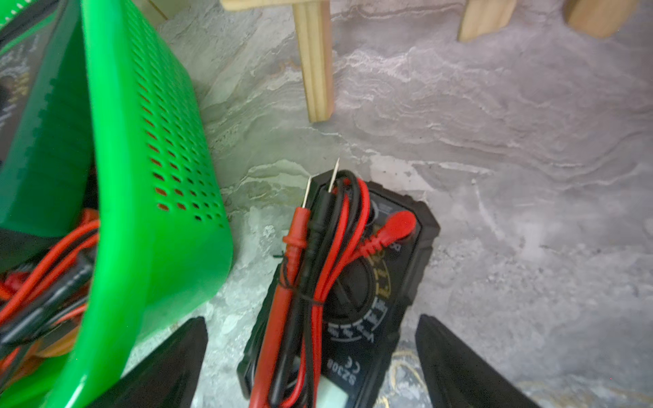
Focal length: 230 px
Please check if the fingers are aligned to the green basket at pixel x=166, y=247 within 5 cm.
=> no
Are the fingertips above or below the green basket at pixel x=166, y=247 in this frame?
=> below
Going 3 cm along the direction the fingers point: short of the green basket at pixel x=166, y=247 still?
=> no
